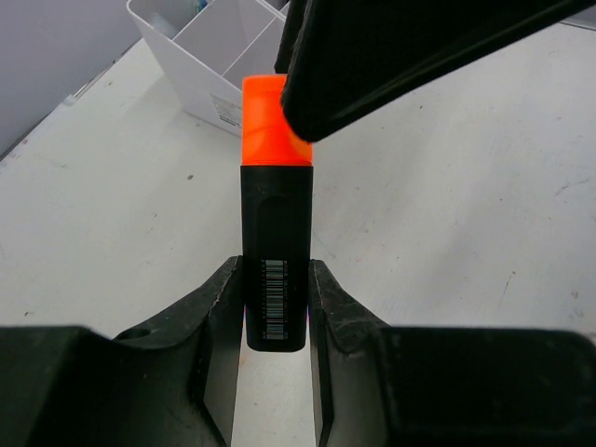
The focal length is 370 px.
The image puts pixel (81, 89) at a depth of 20.2 inches.
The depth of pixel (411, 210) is 13.9 inches.
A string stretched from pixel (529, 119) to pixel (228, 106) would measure 12.4 inches.
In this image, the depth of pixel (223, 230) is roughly 14.5 inches.
